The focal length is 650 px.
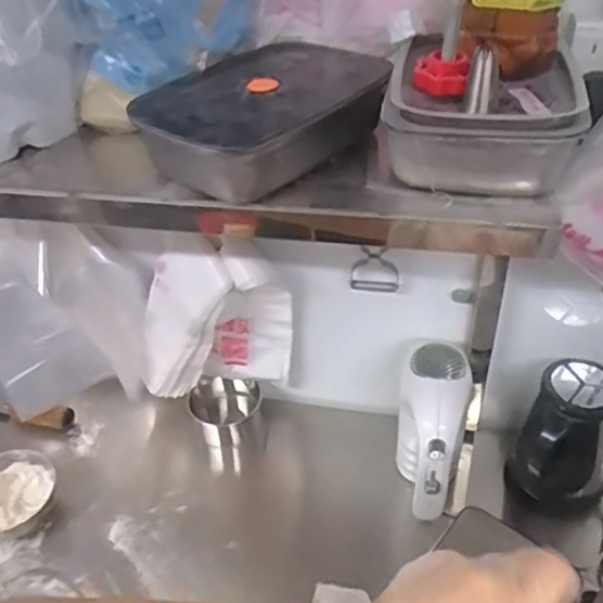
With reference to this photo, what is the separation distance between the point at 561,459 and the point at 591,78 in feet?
1.34

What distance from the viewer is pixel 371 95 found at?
1.546 ft

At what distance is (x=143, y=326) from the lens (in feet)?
2.71

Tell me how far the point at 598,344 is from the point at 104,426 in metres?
0.65

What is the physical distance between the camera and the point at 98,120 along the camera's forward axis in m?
0.55

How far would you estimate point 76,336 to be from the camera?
83.1 centimetres

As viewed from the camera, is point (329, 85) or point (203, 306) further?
point (203, 306)

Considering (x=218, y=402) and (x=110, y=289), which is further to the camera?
(x=218, y=402)

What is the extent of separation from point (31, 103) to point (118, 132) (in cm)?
8.3

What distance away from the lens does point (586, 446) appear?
2.278 feet

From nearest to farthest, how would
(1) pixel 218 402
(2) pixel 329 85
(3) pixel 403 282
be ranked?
(2) pixel 329 85 → (3) pixel 403 282 → (1) pixel 218 402

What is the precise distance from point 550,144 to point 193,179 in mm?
238

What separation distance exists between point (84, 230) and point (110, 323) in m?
0.15

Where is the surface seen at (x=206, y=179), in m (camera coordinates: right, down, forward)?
(-0.065, -0.084, 0.444)

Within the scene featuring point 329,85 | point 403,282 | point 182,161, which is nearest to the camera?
point 182,161

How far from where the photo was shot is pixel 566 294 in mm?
736

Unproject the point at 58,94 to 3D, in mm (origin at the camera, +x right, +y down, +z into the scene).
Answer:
(-186, -158, 493)

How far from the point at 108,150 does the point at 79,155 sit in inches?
1.10

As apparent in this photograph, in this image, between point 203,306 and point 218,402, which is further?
point 218,402

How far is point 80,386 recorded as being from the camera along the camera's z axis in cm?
86.7

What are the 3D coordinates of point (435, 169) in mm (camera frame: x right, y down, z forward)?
(88, -87, 426)

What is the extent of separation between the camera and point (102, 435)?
89.9 cm

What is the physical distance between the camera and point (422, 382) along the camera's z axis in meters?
0.69
